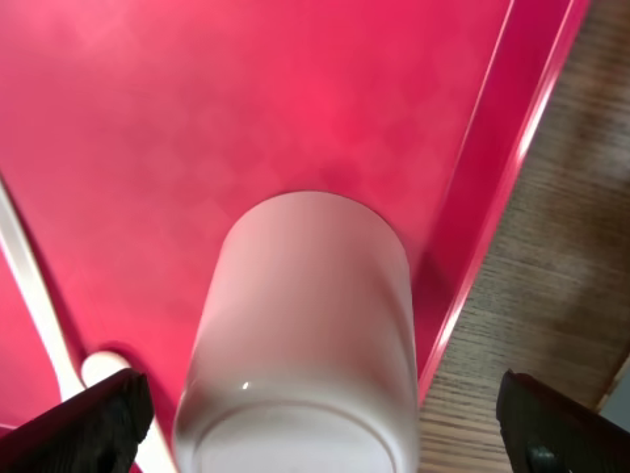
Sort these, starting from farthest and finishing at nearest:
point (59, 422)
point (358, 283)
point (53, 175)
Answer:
point (53, 175)
point (358, 283)
point (59, 422)

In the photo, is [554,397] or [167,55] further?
[167,55]

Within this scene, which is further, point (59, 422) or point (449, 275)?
point (449, 275)

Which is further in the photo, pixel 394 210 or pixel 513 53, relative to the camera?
pixel 394 210

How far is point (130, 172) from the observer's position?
6.23 inches

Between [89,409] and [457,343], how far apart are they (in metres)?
0.151

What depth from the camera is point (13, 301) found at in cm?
18.6

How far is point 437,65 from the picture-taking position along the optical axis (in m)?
0.136

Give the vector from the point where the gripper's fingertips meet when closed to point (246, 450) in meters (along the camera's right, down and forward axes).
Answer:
(-0.017, 0.011, -0.003)

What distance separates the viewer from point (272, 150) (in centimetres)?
15.1

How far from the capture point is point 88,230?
0.556ft

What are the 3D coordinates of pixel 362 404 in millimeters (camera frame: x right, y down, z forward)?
(10, 35, 89)

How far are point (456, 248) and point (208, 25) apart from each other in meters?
0.113

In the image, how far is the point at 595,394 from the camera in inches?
7.49

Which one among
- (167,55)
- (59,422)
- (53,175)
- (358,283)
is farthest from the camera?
(53,175)

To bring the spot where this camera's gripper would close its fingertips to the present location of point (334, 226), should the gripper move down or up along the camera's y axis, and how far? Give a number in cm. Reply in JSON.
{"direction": "up", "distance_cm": 3.8}

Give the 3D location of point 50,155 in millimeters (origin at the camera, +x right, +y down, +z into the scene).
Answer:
(-97, -30, 158)

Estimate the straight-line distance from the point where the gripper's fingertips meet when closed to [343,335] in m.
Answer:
0.013

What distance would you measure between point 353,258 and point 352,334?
31mm

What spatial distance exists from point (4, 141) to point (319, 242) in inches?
4.86

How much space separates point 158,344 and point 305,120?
119 millimetres

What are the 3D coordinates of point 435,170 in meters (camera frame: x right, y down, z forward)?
(0.043, -0.024, 0.150)

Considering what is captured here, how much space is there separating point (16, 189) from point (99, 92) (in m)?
0.054

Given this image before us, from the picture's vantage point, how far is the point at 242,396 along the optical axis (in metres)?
0.088

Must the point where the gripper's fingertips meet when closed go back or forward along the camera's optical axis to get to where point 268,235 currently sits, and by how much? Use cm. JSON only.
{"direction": "forward", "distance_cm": 4.0}

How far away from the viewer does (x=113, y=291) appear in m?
0.180

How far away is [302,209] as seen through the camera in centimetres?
14.5
